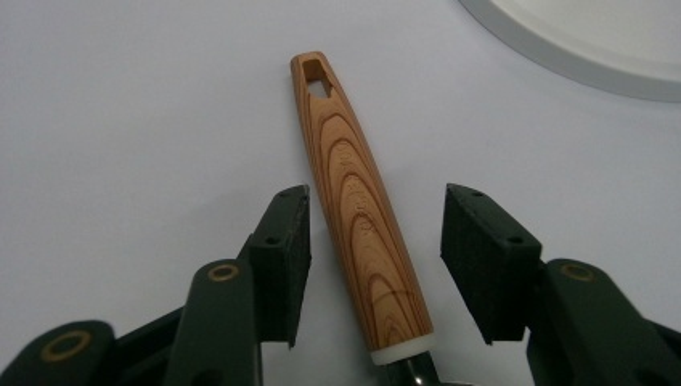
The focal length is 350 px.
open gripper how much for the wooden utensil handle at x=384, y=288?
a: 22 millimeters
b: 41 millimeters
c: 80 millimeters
a
